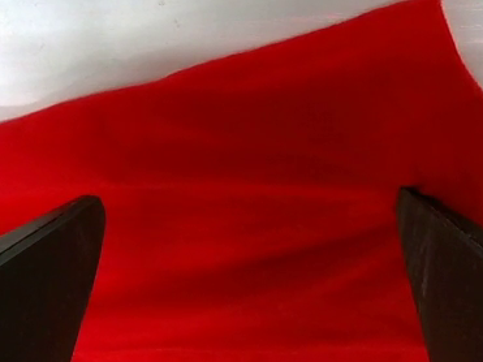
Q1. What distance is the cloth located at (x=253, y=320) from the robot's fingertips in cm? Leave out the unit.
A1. 5.7

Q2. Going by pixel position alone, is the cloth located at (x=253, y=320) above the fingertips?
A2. no

